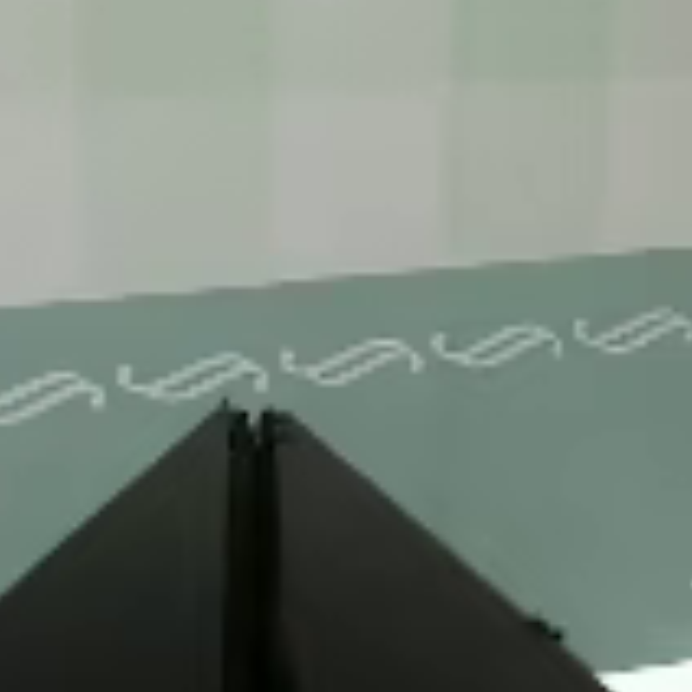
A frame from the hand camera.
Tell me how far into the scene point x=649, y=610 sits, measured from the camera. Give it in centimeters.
38.3 centimeters
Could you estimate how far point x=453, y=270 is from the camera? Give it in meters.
0.336 meters
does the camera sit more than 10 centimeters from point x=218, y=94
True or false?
true
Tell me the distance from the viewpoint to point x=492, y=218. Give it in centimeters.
33.6 centimeters
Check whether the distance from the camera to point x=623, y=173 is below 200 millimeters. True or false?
false
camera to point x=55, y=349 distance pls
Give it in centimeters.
30.8 centimeters
